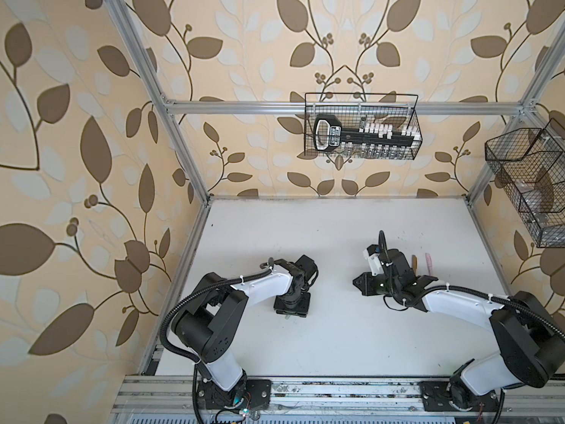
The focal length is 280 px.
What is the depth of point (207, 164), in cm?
113.0
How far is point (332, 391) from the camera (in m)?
0.766
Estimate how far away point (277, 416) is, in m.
0.723
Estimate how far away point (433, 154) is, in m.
1.080
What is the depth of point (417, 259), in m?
1.022
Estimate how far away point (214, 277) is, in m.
0.509
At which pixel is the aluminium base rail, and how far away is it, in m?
(312, 405), 0.740 m
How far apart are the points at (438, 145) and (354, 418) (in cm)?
93.8
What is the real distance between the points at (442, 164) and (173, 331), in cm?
106.0
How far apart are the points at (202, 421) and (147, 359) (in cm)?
28.6
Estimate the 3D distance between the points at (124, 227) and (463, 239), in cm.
115.0
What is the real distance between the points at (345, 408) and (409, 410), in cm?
16.9
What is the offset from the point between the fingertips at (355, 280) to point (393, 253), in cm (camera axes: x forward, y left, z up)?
-16.6, -7.9, 10.4
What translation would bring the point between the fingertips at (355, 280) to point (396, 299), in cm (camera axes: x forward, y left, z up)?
-20.5, -7.7, -0.7
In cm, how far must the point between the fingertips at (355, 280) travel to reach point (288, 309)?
23.0
